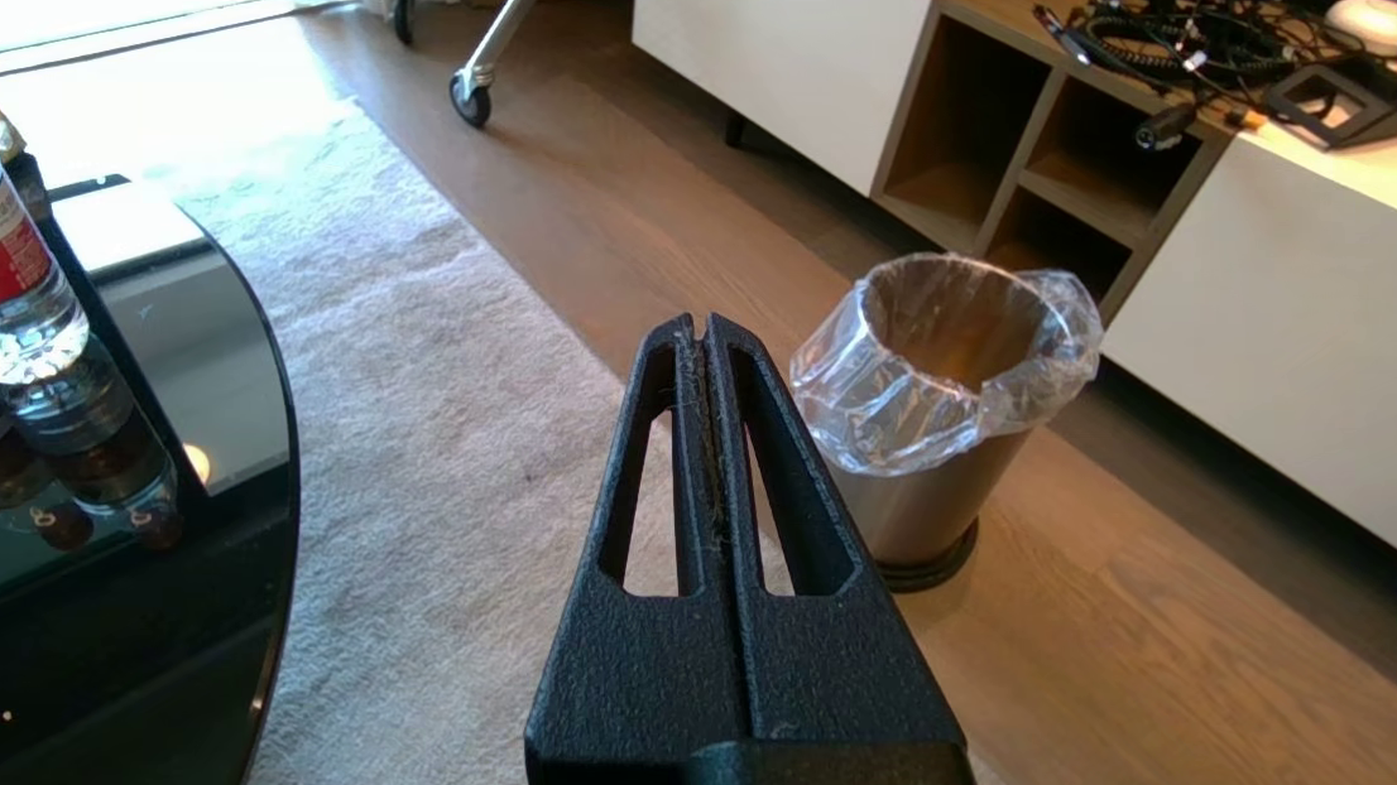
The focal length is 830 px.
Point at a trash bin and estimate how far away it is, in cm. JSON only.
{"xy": [950, 354], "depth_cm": 87.0}
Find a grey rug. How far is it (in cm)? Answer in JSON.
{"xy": [456, 391], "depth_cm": 106.7}
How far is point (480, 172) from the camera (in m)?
1.42
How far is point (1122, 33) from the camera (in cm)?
91.5
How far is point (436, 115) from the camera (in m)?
1.53
